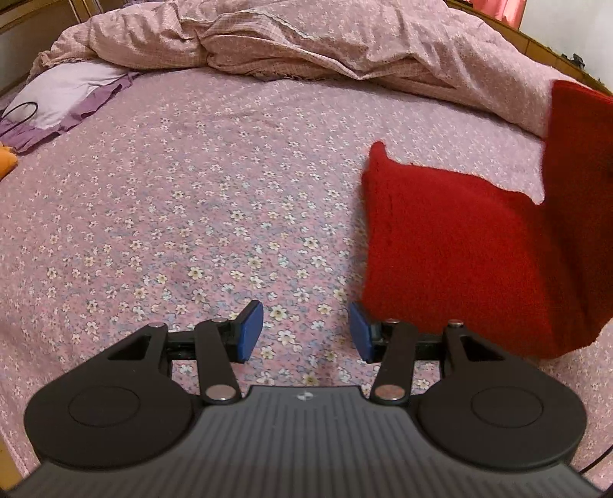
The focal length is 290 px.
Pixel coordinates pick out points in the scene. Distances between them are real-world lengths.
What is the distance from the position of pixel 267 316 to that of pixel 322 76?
1.546ft

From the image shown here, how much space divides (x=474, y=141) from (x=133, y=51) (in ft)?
2.38

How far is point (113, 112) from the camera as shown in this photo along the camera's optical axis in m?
0.39

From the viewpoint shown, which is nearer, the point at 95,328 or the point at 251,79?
the point at 95,328

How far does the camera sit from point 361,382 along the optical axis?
0.564ft

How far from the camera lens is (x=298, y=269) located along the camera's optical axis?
8.85 inches

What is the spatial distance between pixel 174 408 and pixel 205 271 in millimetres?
171

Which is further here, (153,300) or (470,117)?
(470,117)

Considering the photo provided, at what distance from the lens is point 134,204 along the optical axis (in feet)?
0.83

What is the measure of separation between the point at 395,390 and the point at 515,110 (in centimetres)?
66.9

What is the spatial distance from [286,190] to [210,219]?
0.266 ft

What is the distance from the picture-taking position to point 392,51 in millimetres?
421

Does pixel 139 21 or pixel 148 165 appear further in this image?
pixel 139 21

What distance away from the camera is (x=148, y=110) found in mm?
392

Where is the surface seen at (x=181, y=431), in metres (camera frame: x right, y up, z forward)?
(-0.025, -0.039, 0.045)

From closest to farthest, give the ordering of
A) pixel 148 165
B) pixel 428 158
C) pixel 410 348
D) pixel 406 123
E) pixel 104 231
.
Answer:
pixel 410 348
pixel 104 231
pixel 148 165
pixel 428 158
pixel 406 123

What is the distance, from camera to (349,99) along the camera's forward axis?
0.45 m

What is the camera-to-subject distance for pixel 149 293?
0.20 metres

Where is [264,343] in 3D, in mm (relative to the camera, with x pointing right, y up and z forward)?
(-28, -69, 183)

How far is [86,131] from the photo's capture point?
0.34 meters

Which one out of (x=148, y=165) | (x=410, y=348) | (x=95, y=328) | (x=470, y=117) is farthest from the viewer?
(x=470, y=117)

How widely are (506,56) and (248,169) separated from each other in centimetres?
59.3

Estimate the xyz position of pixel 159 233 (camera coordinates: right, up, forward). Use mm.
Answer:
(-132, 7, 235)
